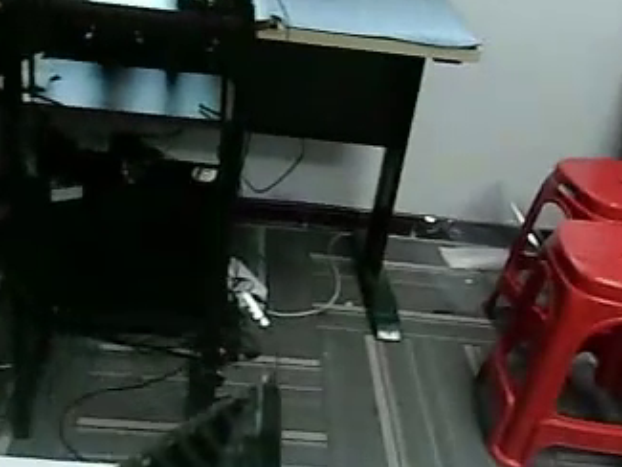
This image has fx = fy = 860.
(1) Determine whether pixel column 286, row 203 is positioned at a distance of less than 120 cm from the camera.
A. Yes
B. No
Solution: B
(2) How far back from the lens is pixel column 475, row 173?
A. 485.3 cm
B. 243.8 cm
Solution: B
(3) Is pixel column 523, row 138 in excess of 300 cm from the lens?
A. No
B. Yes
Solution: A
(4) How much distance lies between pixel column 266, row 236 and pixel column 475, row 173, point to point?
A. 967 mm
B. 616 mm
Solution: B
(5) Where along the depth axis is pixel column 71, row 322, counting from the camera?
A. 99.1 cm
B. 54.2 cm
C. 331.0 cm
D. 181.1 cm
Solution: D
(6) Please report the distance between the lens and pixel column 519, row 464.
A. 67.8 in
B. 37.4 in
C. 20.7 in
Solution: A
